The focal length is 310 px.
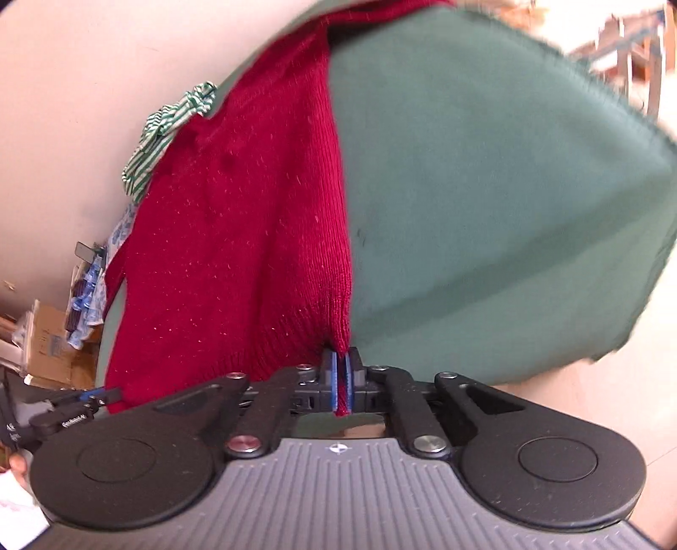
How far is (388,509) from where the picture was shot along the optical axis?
0.04 m

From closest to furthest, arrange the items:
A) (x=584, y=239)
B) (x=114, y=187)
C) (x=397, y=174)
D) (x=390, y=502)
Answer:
1. (x=390, y=502)
2. (x=584, y=239)
3. (x=397, y=174)
4. (x=114, y=187)

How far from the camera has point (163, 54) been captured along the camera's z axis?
552 millimetres

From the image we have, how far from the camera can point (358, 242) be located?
0.637 feet

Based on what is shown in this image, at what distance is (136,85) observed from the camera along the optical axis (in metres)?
0.60

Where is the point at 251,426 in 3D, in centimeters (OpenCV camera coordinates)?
(-2.0, 3.2, 6.2)

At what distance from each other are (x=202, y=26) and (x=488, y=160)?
78.7cm

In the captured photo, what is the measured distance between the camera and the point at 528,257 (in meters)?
0.13

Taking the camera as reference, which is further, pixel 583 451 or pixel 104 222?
pixel 104 222

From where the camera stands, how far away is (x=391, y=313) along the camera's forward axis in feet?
0.55

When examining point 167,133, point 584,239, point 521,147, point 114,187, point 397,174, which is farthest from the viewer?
point 114,187

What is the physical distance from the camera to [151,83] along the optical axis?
608 mm

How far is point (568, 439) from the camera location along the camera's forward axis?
49 mm

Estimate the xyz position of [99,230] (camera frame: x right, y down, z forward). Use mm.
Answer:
(-980, -198, 977)

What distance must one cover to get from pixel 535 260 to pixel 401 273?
0.07 meters

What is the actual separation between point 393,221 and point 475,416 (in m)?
0.14

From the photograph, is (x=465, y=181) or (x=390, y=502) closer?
(x=390, y=502)

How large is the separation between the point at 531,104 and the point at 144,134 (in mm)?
767

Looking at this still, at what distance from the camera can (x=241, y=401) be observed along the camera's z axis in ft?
0.26

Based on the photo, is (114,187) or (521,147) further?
(114,187)

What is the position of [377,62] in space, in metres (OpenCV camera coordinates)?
(0.035, -0.220, 0.263)

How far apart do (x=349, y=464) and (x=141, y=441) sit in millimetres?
44

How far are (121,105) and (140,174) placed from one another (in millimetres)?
313
